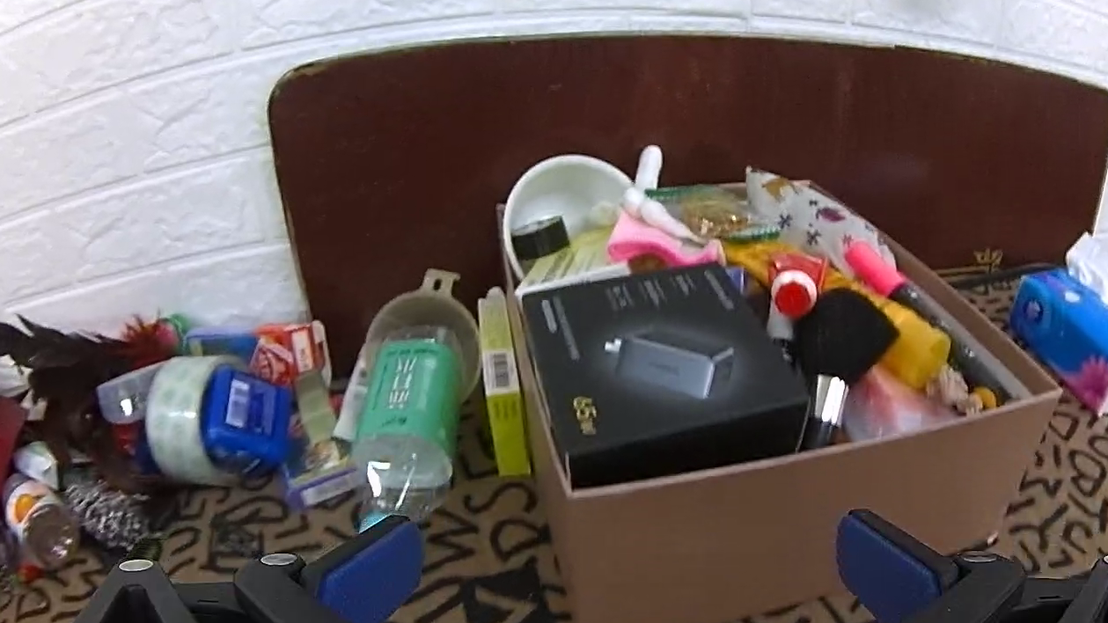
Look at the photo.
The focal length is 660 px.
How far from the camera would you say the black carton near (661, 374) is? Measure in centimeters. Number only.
26
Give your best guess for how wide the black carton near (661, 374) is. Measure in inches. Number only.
4
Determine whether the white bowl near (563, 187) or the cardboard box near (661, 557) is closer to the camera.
cardboard box
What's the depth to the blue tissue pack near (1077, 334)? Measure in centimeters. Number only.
45
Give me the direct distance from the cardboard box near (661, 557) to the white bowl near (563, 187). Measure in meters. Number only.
0.28
